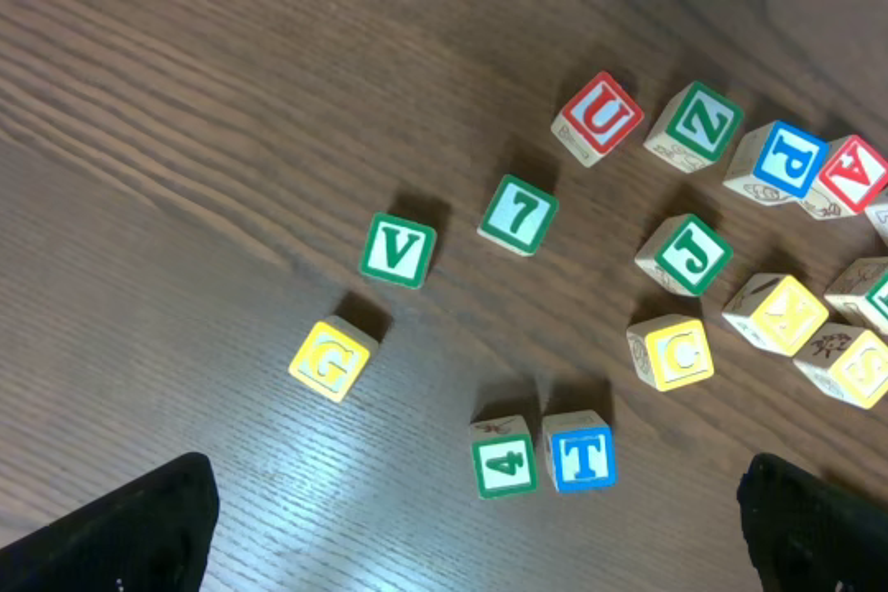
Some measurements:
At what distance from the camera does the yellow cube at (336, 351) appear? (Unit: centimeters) 25.6
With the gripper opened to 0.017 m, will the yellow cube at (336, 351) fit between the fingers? No
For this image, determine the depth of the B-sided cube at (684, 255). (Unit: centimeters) 25.9
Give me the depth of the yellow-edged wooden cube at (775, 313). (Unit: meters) 0.262
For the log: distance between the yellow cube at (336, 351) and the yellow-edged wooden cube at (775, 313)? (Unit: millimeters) 216
